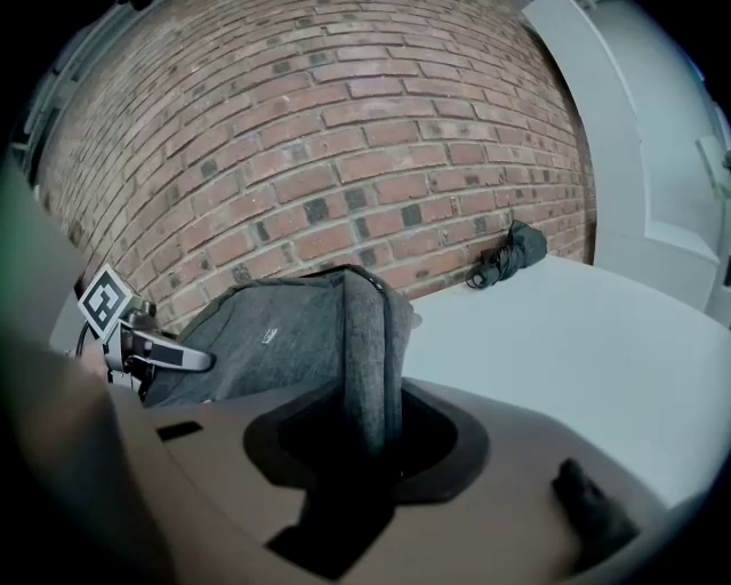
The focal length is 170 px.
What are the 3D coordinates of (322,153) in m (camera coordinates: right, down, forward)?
(-0.086, -0.259, 0.265)

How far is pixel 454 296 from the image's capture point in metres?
0.338

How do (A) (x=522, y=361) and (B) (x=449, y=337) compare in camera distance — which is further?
(B) (x=449, y=337)

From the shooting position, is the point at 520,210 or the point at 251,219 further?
the point at 520,210

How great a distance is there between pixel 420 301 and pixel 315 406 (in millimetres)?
324

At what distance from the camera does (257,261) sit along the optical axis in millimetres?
309

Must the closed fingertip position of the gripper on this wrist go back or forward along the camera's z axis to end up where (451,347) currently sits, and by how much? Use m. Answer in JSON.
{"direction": "forward", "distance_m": 0.131}

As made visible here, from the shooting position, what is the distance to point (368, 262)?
351mm

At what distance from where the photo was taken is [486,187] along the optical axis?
33.6 centimetres

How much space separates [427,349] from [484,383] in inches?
3.81

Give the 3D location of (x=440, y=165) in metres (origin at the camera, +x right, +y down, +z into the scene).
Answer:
(0.153, -0.274, 0.305)

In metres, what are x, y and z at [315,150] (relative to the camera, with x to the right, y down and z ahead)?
(-0.099, -0.265, 0.260)

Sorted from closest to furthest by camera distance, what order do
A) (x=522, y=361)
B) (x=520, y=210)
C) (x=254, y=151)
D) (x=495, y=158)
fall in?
1. (x=522, y=361)
2. (x=254, y=151)
3. (x=495, y=158)
4. (x=520, y=210)

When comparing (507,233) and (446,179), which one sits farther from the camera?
(507,233)

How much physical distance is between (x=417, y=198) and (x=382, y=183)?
79mm

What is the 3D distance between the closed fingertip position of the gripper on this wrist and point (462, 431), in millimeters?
70

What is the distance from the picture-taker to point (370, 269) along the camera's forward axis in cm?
35.6

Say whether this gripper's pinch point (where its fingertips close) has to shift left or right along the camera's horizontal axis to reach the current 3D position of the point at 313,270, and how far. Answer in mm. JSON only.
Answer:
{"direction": "left", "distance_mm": 104}

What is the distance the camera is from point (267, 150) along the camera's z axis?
242mm

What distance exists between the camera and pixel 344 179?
11.39 inches

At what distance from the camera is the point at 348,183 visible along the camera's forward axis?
29.3 centimetres

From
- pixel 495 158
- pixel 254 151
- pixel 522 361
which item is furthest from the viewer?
pixel 495 158

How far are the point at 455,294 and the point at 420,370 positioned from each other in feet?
0.632

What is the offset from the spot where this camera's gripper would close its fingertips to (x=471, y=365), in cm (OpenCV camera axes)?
(14.4, 4.4, 9.5)

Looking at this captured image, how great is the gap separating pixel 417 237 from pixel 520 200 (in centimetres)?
35.6

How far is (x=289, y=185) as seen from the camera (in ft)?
0.901

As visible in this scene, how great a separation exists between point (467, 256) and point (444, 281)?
0.086m
